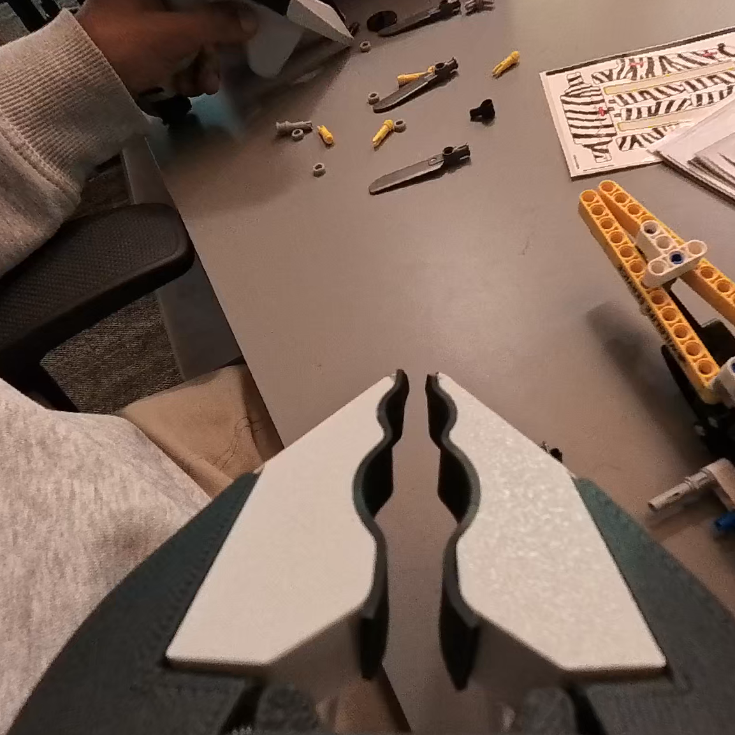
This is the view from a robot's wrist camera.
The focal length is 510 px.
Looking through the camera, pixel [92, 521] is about 18.5 cm away.
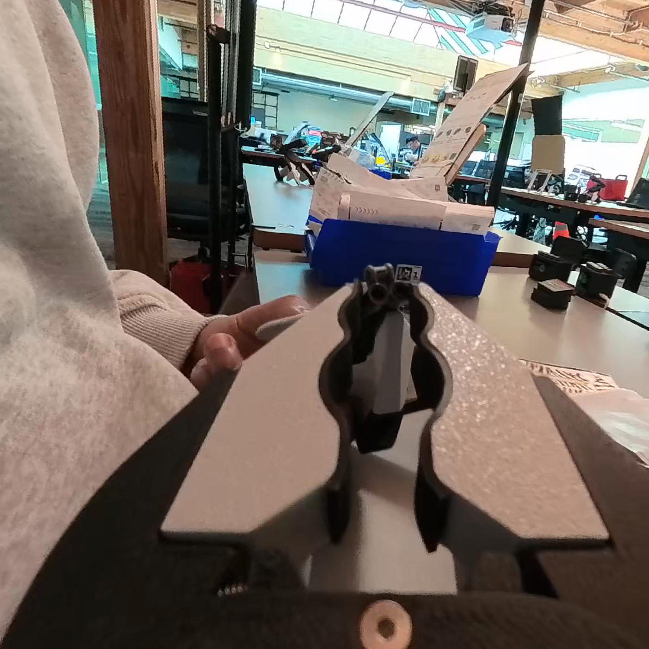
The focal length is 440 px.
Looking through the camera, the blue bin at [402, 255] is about 65.6 cm away.
